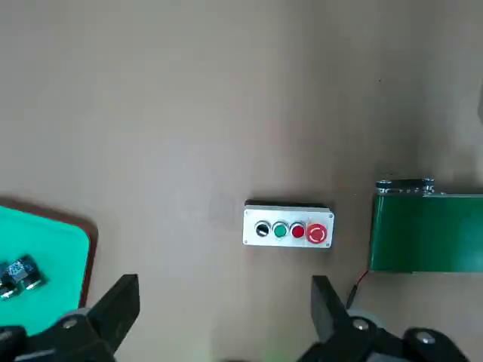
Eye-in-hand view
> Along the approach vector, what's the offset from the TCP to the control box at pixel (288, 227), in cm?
39.1 cm
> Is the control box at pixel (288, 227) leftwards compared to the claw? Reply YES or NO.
NO
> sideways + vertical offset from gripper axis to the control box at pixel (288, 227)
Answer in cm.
8.8 cm right; 7.9 cm down
